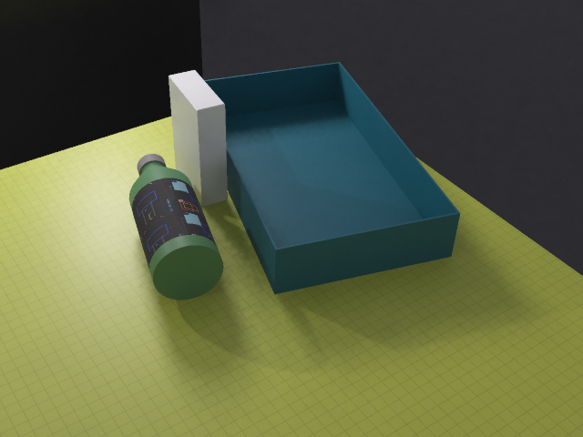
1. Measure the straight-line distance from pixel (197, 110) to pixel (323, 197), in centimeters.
17.6 cm.
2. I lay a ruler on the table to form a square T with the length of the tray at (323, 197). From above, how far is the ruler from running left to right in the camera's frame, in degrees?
20°.
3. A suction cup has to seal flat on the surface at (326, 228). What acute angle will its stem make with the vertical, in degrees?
0°.
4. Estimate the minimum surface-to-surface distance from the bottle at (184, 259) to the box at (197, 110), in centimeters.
1.3 cm.
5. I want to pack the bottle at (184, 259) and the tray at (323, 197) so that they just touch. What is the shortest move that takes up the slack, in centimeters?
4.4 cm.
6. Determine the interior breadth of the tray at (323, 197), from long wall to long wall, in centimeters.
18.1 cm.
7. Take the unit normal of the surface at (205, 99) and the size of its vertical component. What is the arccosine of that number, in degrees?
0°.
